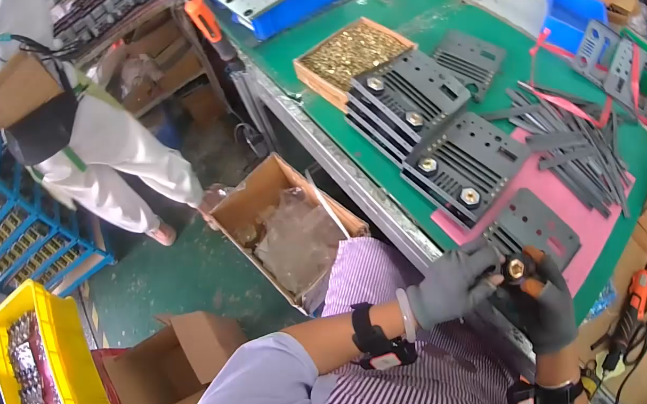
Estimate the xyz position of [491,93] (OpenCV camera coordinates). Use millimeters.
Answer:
(343, -213, 578)

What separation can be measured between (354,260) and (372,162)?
192 millimetres

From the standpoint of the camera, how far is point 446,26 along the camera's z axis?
68.8 cm

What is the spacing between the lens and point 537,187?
1.573 feet

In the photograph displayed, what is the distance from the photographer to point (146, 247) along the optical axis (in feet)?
4.60

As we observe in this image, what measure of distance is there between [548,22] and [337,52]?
1.934ft

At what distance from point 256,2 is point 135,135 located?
623 mm

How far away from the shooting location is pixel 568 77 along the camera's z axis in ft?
1.88

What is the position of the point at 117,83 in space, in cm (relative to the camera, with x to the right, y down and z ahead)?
(-98.0, -51.0, 123.9)

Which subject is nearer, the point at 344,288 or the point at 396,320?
the point at 396,320

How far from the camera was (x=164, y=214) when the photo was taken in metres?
1.37

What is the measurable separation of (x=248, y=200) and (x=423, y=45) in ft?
2.13

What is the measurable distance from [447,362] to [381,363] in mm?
132

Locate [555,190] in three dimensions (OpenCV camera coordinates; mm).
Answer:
(411, -7, 477)

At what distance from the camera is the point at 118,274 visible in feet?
4.44

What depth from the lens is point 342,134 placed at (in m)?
0.60

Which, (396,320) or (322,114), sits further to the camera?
(322,114)

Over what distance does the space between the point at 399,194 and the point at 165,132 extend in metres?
1.44

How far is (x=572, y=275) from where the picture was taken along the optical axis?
41.7cm

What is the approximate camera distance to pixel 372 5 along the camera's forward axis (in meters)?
0.91
